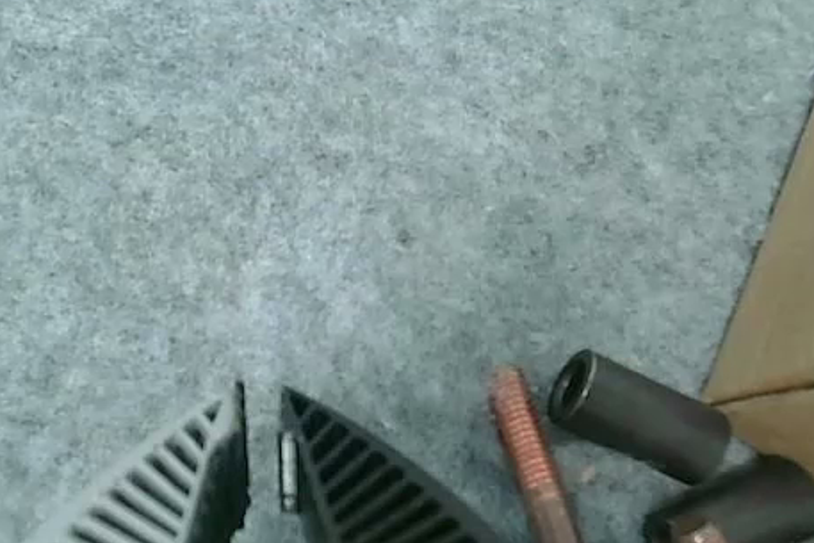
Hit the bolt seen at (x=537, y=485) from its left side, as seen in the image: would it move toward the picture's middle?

no

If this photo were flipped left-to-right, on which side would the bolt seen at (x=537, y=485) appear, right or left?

left

